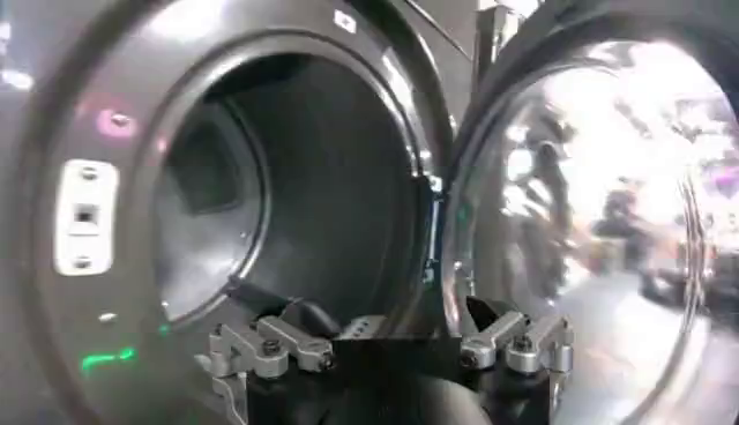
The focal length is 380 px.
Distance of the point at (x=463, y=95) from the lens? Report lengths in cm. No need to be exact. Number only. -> 68
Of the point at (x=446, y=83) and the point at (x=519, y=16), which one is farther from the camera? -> point at (x=519, y=16)
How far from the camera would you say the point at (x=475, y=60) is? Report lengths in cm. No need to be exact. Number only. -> 72
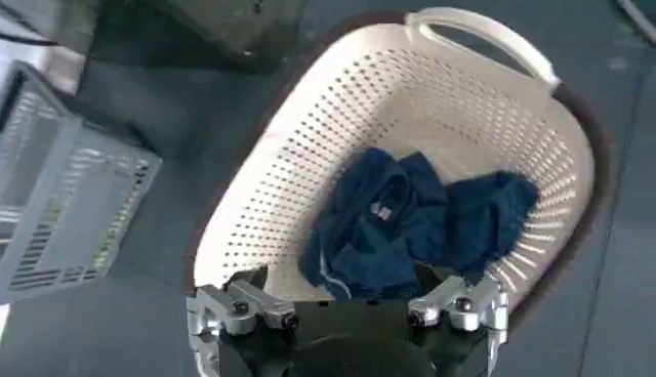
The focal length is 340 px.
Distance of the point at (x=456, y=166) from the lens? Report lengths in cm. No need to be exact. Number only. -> 39
